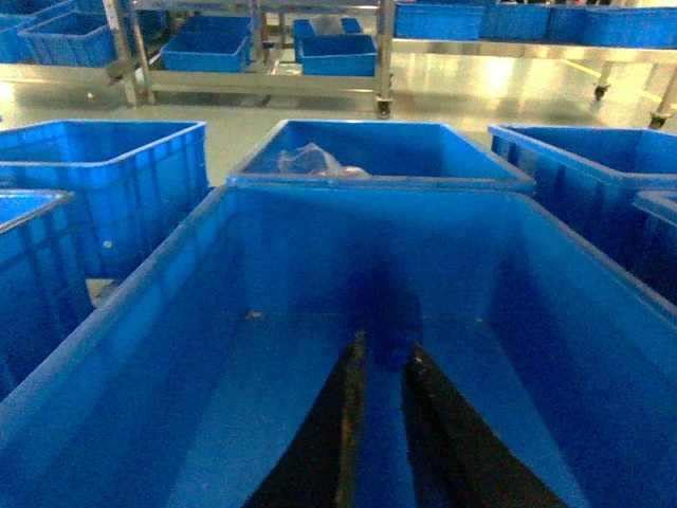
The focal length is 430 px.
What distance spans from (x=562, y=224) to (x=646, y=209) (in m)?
0.14

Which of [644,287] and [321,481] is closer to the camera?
[321,481]

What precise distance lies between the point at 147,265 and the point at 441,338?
31.7cm

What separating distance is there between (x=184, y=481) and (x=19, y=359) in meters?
0.17

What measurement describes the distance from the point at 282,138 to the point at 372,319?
0.43 meters

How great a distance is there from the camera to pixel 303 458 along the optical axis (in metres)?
0.06

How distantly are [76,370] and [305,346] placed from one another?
282 millimetres

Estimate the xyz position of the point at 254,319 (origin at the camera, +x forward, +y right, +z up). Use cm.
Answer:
(49.6, -11.1, -6.5)

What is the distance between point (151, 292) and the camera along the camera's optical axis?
0.854 ft

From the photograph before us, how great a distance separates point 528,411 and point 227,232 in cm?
33.1

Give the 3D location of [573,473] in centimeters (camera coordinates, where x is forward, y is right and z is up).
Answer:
(32.0, 17.0, -16.0)

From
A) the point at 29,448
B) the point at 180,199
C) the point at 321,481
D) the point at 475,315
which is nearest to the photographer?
the point at 321,481

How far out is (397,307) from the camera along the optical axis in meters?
0.45

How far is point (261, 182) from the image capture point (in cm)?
45.8

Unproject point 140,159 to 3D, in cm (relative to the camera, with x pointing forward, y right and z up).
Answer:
(60.4, -29.9, 14.9)

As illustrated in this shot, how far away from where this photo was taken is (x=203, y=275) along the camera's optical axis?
0.36 m

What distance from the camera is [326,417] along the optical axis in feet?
0.23

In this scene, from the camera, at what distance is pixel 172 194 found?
2.393 feet

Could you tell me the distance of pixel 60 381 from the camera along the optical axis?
177mm

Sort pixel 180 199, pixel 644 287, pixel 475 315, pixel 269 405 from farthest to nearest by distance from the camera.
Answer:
pixel 180 199
pixel 475 315
pixel 269 405
pixel 644 287

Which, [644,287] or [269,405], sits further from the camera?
[269,405]

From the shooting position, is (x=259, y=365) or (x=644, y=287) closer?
(x=644, y=287)

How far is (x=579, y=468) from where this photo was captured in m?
0.31
